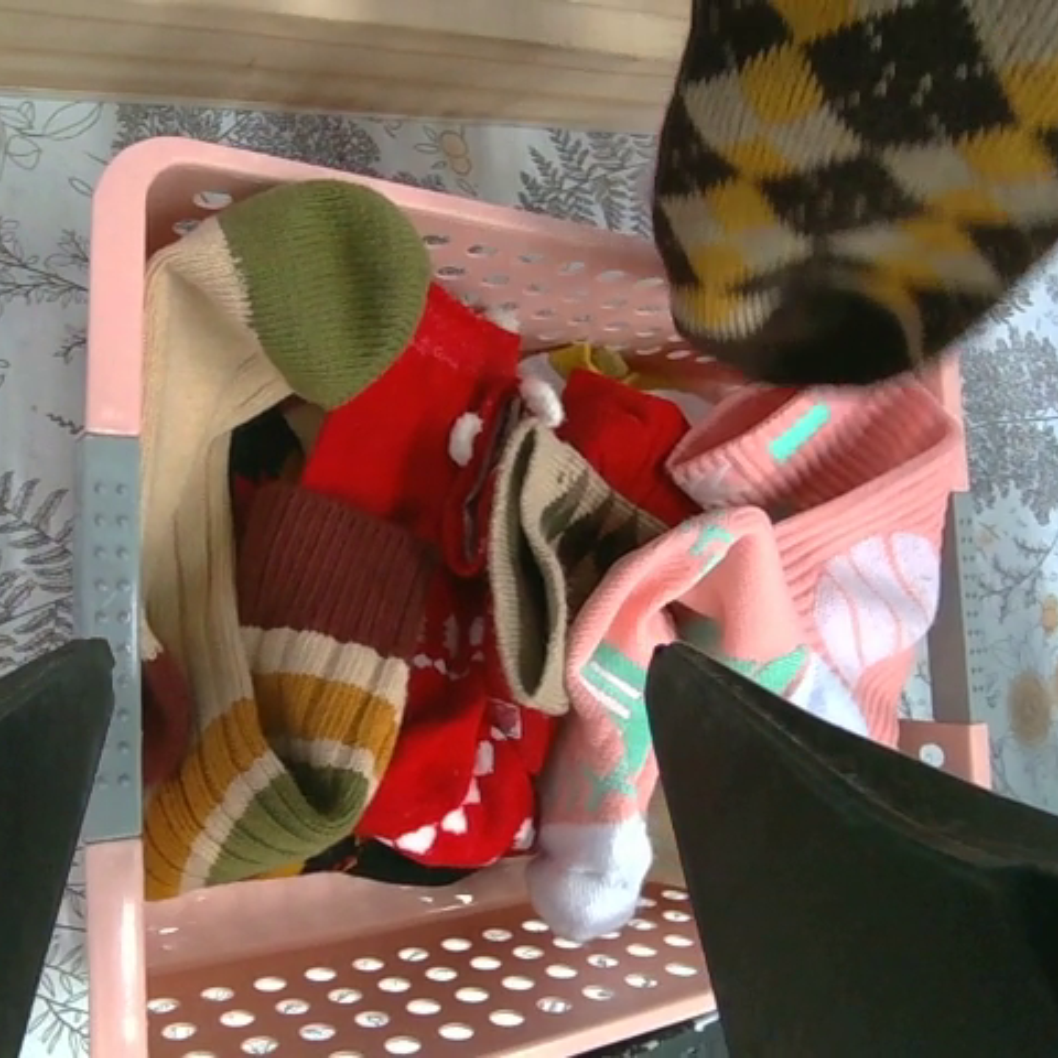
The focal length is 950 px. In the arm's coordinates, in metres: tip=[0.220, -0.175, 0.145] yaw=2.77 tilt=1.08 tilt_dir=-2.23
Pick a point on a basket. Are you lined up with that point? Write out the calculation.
Basket: at (329, 964)
Going straight down, the gripper lands at: (201, 661)
Gap right in the image ≈ 0.048 m
Gap up in the image ≈ -0.084 m
Image right, in the arm's axes = (cos(yaw), sin(yaw)) = (cos(2.77), sin(2.77)) = (-0.932, 0.363)
Image up, in the arm's axes = (-sin(yaw), cos(yaw)) = (-0.363, -0.932)
Move = gap right × image right + gap up × image up = 0.048 × (-0.932, 0.363) + (-0.084) × (-0.363, -0.932) = (-0.014, 0.096) m
Goal = tip + move = (0.220, -0.175) + (-0.014, 0.096) = (0.206, -0.079) m
Distance to move = √((-0.014)² + 0.096²) = 0.097 m
Lined up (within 0.02 m)? 0.097 ≥ 0.02, so no
